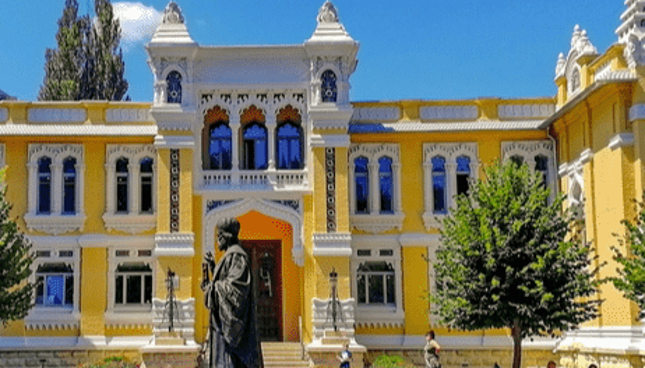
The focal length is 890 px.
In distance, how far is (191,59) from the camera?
35888mm

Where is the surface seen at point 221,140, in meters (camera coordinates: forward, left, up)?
(36.82, 4.23, 1.82)

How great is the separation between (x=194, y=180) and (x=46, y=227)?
6627mm

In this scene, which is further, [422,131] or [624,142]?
[422,131]

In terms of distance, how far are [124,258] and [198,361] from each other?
5.79m

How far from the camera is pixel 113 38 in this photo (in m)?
52.5

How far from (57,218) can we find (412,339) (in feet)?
50.0

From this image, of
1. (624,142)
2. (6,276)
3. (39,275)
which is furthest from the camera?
(39,275)

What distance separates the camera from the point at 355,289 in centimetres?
3654

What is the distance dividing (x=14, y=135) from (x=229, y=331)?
25818mm

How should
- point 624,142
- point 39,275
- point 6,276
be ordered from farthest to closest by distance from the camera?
point 39,275
point 624,142
point 6,276

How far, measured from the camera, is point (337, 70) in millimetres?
36295

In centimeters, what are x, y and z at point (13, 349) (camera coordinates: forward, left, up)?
(3400, 1216, -651)

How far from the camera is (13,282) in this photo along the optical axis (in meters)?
25.2

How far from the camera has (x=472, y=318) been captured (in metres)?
25.0

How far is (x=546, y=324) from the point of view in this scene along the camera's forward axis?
2470cm

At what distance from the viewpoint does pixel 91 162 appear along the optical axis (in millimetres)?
36731

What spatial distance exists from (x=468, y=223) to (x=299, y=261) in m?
11.5

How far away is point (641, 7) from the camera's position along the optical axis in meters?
30.9

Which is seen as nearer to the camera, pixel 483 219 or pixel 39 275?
pixel 483 219

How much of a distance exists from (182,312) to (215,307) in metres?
20.8

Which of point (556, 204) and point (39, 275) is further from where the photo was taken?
point (39, 275)

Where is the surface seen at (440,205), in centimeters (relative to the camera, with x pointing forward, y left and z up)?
(3768, -486, -91)
